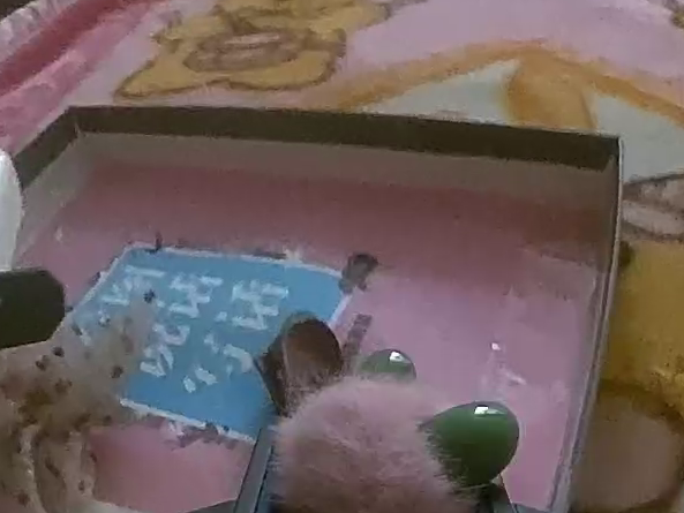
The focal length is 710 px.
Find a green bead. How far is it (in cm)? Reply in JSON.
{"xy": [476, 437], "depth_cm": 10.3}
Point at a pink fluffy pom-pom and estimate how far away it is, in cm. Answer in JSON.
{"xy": [366, 492], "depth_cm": 10.0}
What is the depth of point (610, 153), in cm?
28.0
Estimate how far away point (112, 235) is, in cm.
34.2
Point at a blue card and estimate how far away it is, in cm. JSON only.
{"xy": [218, 339], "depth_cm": 27.7}
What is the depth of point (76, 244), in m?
0.34
